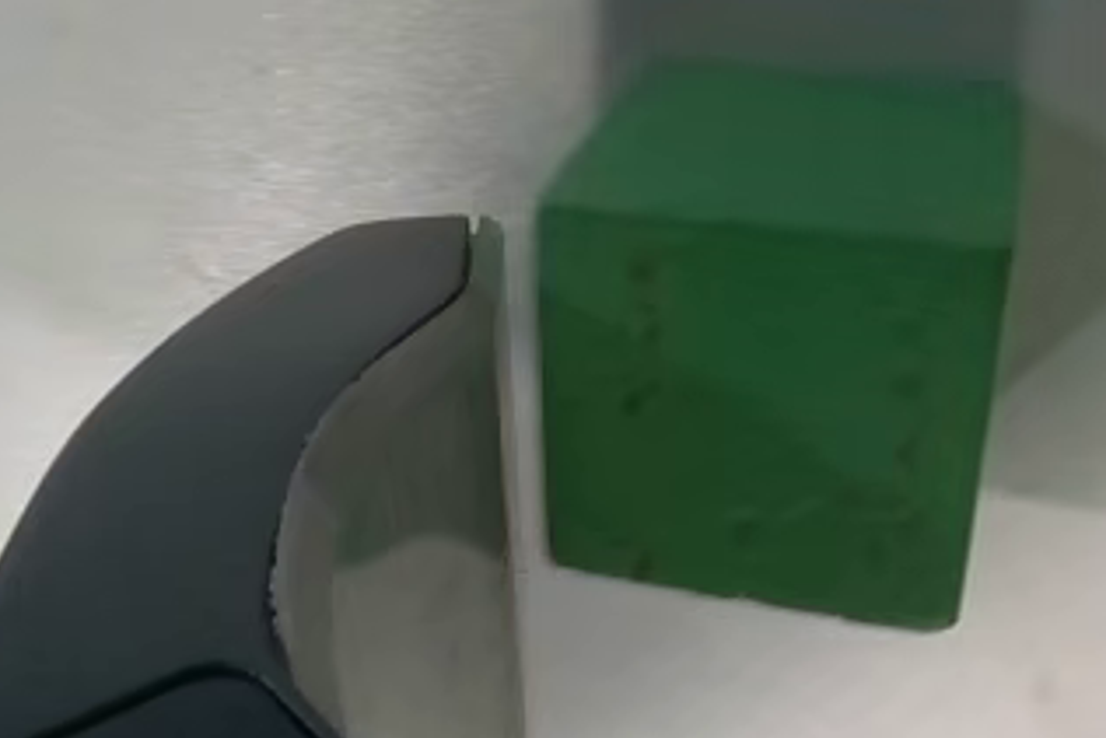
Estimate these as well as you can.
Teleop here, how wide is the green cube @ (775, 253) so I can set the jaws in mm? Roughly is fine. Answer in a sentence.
My estimate is 35 mm.
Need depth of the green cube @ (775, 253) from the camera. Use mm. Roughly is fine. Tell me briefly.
Close to 103 mm.
